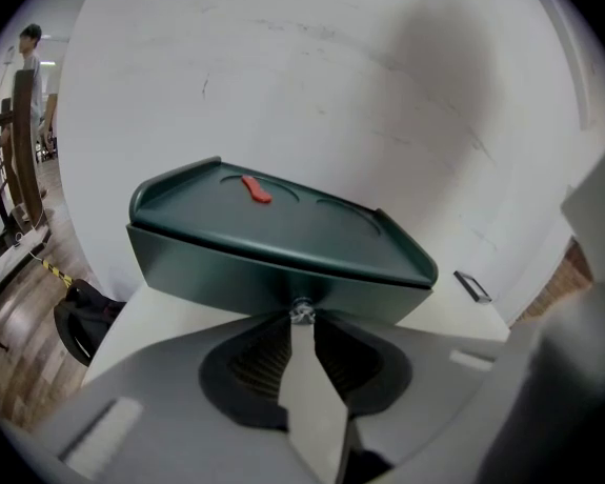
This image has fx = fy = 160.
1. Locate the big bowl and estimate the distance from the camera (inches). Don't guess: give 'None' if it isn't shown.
None
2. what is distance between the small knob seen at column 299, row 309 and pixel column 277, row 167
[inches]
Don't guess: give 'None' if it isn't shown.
7.0 inches
